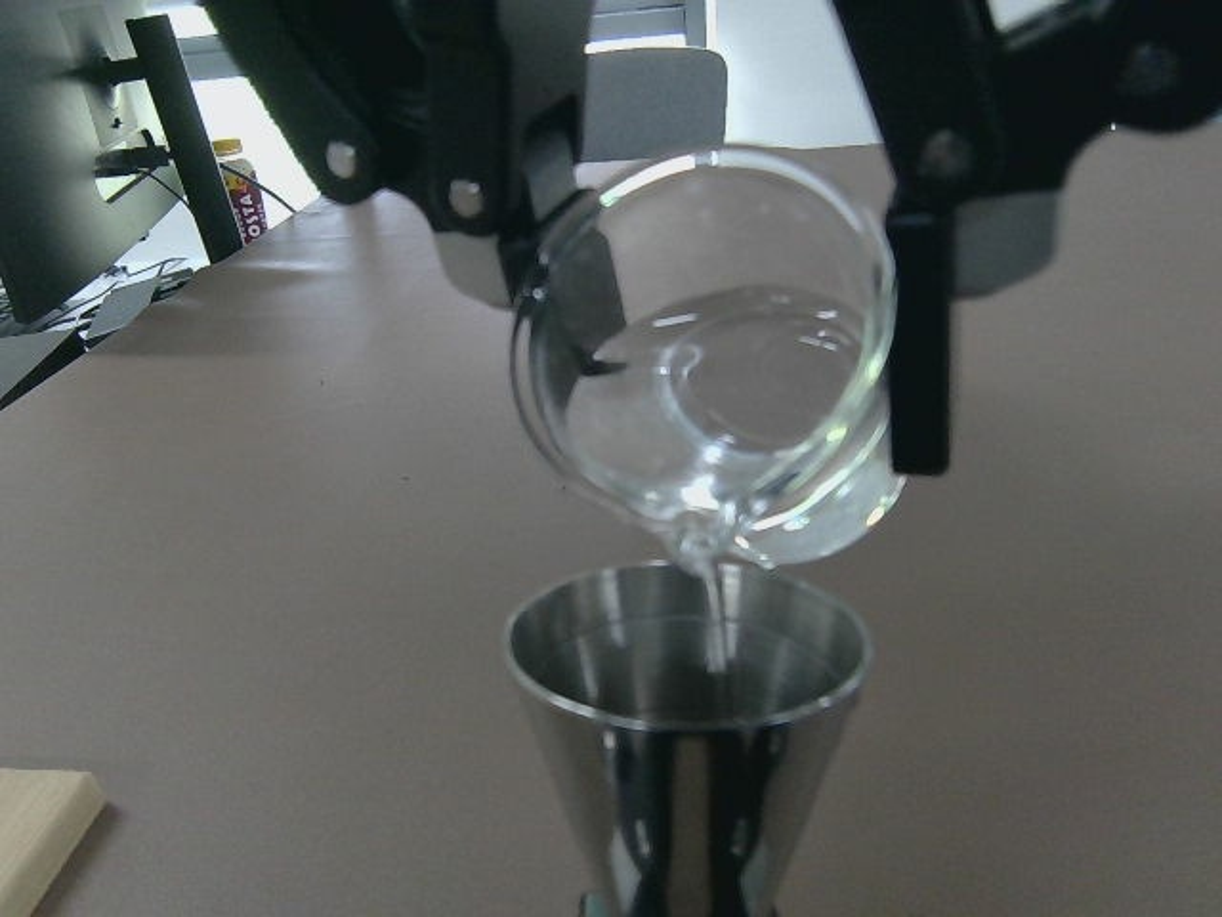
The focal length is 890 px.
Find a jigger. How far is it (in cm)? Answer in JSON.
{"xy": [669, 774], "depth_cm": 10.8}
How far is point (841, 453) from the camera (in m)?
0.118
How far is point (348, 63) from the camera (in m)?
0.118
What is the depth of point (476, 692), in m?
0.361
